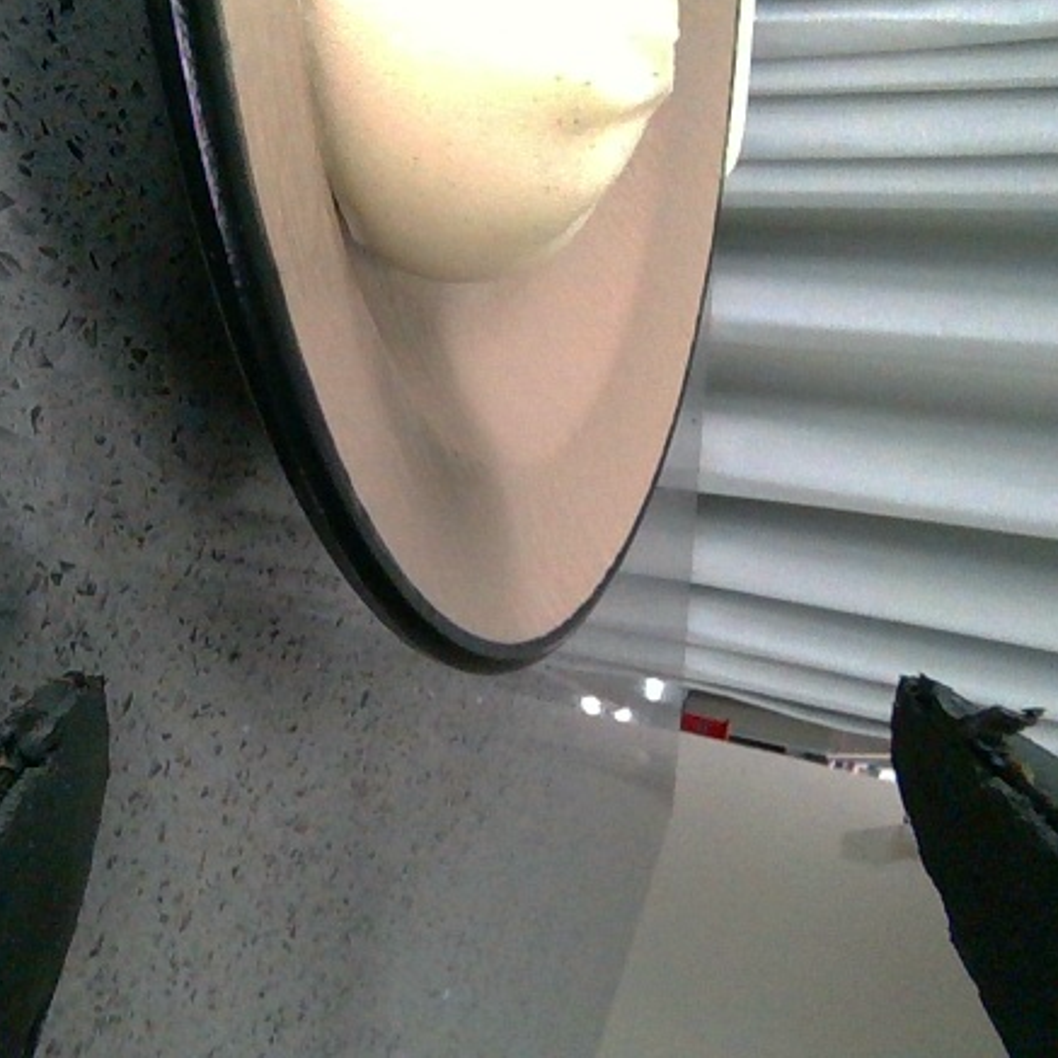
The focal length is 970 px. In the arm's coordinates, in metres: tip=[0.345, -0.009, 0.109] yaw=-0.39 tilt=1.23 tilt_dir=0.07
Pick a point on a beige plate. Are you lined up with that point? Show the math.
Beige plate: pixel (468, 434)
Where the gripper would land, going straight down: (34, 642)
Gap right in the image ≈ 0.061 m
Gap up in the image ≈ 0.026 m
Image right, in the arm's axes = (cos(yaw), sin(yaw)) = (cos(-0.39), sin(-0.39)) = (0.925, -0.380)
Image up, in the arm's axes = (-sin(yaw), cos(yaw)) = (0.380, 0.925)
Move = gap right · image right + gap up · image up = 0.061 · (0.925, -0.380) + 0.026 · (0.380, 0.925) = (0.066, 0.001) m
Goal = tip + move = (0.345, -0.009) + (0.066, 0.001) = (0.411, -0.008) m
Length of the move = √(0.066² + 0.001²) = 0.066 m
Lined up (within 0.02 m)? 0.066 ≥ 0.02, so no
